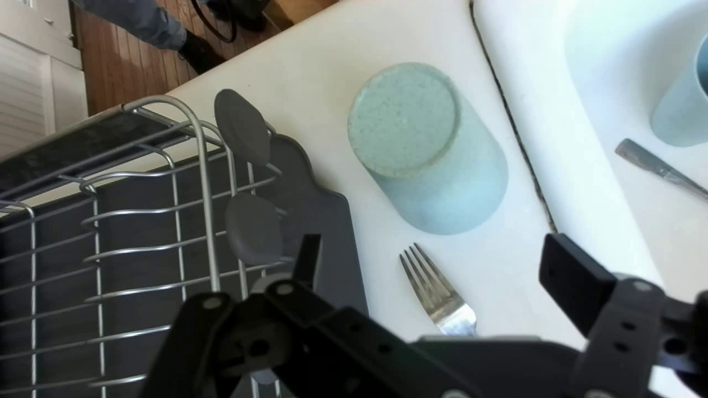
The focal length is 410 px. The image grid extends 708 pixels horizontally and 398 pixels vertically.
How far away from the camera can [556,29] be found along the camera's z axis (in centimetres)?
28.4

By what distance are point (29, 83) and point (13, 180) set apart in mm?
1597

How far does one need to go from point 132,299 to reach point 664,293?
36.7 cm

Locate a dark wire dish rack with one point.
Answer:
(326, 221)

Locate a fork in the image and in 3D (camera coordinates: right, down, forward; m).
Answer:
(440, 296), at (0.060, 0.068, 0.293)

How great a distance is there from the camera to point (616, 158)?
426mm

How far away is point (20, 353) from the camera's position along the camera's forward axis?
0.376m

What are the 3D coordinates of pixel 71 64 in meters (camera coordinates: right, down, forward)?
(-1.213, -0.584, 1.726)

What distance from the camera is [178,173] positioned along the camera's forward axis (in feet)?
1.103

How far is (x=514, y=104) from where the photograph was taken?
28.6 centimetres

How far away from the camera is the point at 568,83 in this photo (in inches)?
10.92

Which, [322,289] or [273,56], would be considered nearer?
[322,289]

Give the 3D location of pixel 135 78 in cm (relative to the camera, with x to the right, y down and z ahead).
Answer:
(-90.8, -51.0, 166.7)

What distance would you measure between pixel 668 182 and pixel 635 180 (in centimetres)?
2.8

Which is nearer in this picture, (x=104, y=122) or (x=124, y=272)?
(x=104, y=122)

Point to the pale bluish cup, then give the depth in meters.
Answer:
(409,121), 0.171 meters

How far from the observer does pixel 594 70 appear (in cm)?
41.1

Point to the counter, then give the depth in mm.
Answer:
[315,83], 354 mm

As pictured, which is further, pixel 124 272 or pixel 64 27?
pixel 64 27

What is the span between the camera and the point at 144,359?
33.4cm

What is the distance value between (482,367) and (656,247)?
16.49 inches
